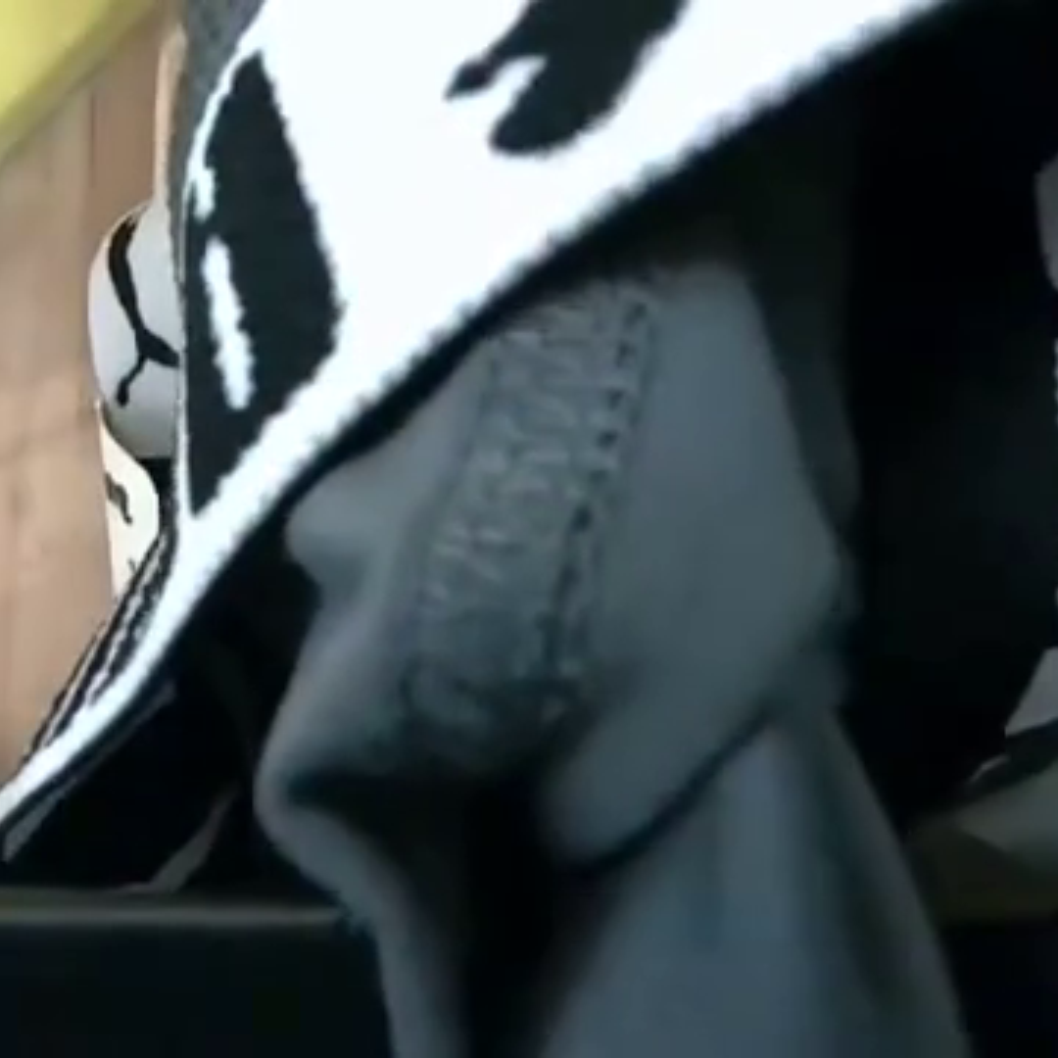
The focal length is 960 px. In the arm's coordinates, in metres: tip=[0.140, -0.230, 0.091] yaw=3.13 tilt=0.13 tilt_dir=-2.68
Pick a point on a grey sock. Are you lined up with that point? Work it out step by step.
Grey sock: at (577, 677)
Going straight down, the gripper lands at: (492, 493)
Offset right in the picture: about -0.009 m, after correcting for the viewing angle (in raw pixels, the point is right of the landing spot)
Offset up in the picture: about 0.024 m, after correcting for the viewing angle (in raw pixels, the point is below the landing spot)
Picture right, in the arm's axes = (cos(yaw), sin(yaw)) = (cos(3.13), sin(3.13)) = (-1.000, 0.012)
Picture up, in the arm's axes = (-sin(yaw), cos(yaw)) = (-0.012, -1.000)
Move = offset right * picture right + offset up * picture up = -0.009 * (-1.000, 0.012) + 0.024 * (-0.012, -1.000) = (0.009, -0.024) m
Goal = tip + move = (0.140, -0.230) + (0.009, -0.024) = (0.149, -0.254) m
Distance to move = sqrt(0.009^2 + (-0.024)^2) = 0.026 m
Lined up (within 0.02 m)? 0.026 >= 0.02, so no
